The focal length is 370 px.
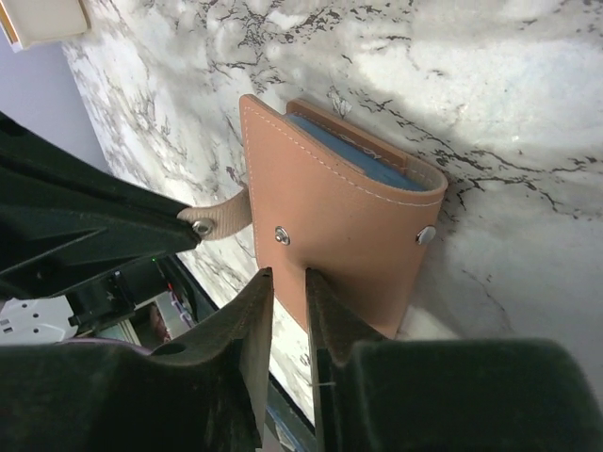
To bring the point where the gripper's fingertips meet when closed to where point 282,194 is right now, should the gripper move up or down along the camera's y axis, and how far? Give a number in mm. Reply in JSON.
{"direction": "up", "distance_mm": 32}

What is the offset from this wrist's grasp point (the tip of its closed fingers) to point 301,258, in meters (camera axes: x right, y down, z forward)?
(0.004, -0.008, -0.002)

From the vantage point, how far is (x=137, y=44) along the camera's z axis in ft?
0.88

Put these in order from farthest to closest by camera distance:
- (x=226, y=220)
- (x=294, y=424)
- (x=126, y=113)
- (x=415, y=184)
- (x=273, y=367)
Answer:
(x=126, y=113) → (x=294, y=424) → (x=273, y=367) → (x=226, y=220) → (x=415, y=184)

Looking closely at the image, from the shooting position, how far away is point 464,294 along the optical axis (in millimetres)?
116

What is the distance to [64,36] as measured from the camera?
35.4 cm

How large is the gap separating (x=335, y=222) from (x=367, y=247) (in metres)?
0.01

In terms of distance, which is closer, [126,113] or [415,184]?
[415,184]

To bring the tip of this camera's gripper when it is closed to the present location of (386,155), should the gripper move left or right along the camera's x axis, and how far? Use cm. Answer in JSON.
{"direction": "right", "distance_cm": 3.1}

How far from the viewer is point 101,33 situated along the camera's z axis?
0.33 meters

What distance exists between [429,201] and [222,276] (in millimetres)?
276

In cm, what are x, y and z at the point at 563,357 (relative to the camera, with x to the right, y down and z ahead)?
(2.3, 1.1, 3.2)

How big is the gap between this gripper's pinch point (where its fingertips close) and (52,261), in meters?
0.11

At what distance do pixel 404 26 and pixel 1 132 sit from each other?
0.15 metres

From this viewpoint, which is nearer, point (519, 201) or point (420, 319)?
point (519, 201)

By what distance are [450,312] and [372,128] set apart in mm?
67

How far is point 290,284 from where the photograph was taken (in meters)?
0.17

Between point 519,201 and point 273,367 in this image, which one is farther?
point 273,367

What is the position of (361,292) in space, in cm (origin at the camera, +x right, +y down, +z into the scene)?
(2.0, 2.2, 12.9)

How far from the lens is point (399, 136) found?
11.2 centimetres

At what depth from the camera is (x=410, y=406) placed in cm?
3.0

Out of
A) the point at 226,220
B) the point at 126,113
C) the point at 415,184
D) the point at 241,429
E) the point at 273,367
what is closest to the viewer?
the point at 241,429

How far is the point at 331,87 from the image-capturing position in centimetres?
12.6

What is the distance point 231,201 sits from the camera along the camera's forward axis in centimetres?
16.8

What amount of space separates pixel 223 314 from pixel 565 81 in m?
0.09

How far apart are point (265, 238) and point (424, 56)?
9.8 centimetres

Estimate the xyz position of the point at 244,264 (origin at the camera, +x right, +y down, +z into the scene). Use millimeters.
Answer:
(-45, 27, 278)
